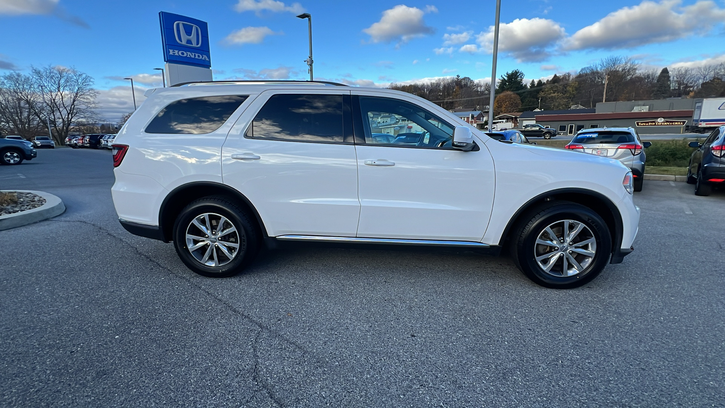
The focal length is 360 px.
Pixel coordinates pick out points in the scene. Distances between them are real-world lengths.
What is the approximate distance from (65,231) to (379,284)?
4.70 m

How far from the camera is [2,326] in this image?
270 centimetres

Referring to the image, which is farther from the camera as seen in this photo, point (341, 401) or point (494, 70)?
point (494, 70)

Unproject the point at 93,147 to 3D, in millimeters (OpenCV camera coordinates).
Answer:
(-29047, -6132, 38625)

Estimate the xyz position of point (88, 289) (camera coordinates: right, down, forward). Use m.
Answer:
(-2.53, 0.79, 3.30)

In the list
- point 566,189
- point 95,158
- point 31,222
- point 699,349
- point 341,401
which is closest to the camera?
point 341,401

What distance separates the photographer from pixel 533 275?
3346 millimetres

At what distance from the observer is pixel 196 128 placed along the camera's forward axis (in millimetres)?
3512

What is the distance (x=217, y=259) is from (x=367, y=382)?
2153 mm

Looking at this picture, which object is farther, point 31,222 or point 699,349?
point 31,222

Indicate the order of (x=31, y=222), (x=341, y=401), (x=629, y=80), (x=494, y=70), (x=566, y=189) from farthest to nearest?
(x=629, y=80), (x=494, y=70), (x=31, y=222), (x=566, y=189), (x=341, y=401)

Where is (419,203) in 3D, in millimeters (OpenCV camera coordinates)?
(523, -6, 3268)

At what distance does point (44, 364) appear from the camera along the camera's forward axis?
7.45ft

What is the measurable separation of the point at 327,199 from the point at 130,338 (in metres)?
1.84

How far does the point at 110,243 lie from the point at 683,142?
1857cm

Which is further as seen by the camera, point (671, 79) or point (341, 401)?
point (671, 79)

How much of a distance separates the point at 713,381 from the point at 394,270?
2446mm

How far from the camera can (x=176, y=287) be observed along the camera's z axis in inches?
134

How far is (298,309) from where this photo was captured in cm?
299

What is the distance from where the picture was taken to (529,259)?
130 inches

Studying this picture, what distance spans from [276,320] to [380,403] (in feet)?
3.81

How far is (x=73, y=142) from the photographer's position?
148ft

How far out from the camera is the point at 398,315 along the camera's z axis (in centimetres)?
290
